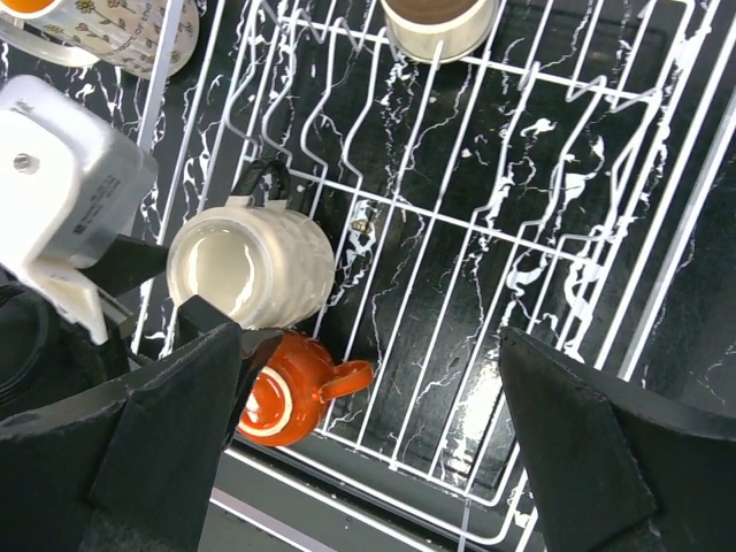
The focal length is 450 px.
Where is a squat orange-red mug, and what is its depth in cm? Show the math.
Location: (294, 388)
Opposite edges: (287, 444), (326, 351)
Apparent size = √((326 − 287)² + (444 − 351)²) = 101 px
Real size ≈ 7.0 cm
Depth = focal length × real size ÷ apparent size = 450 × 7.0 ÷ 101 = 31.2 cm
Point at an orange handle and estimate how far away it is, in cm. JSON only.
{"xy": [357, 373], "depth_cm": 31.7}
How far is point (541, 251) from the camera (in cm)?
32.5
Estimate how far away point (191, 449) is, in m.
0.109
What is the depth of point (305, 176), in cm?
34.7
